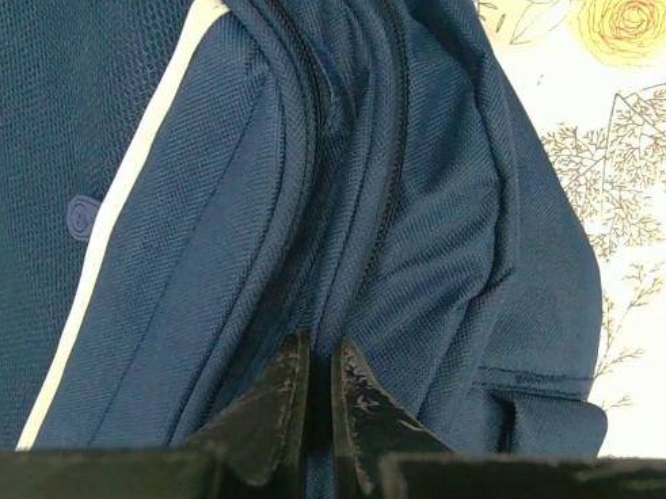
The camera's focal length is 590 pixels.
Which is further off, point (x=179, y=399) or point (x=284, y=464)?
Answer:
point (x=179, y=399)
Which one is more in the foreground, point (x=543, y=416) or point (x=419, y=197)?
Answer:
Point (x=419, y=197) is nearer the lens.
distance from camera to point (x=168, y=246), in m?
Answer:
Its depth is about 0.146m.
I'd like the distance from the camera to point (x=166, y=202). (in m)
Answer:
Point (x=166, y=202) sits about 0.145m away.
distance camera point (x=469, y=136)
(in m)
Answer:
I'd say 0.148m.
